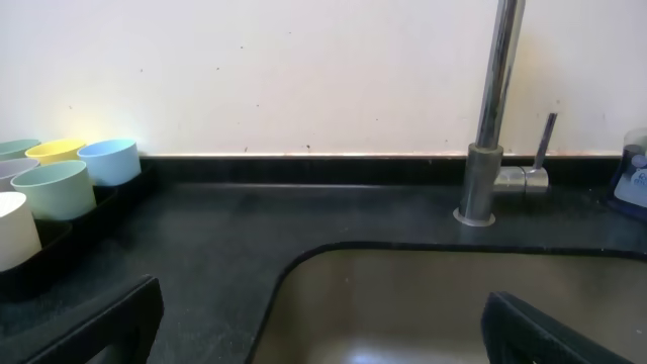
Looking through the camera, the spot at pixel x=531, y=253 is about 35.6 cm away.
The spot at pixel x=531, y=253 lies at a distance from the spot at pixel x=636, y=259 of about 10.0 cm.
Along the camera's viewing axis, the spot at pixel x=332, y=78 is 45.3 cm out.
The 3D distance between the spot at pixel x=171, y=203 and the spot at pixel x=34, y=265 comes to 18.1 cm.
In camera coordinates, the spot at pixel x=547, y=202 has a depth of 43.0 cm.
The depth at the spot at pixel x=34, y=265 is 33.8 cm.
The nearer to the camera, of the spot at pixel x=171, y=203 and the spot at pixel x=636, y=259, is the spot at pixel x=636, y=259.
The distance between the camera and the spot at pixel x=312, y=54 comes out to 44.3 cm.
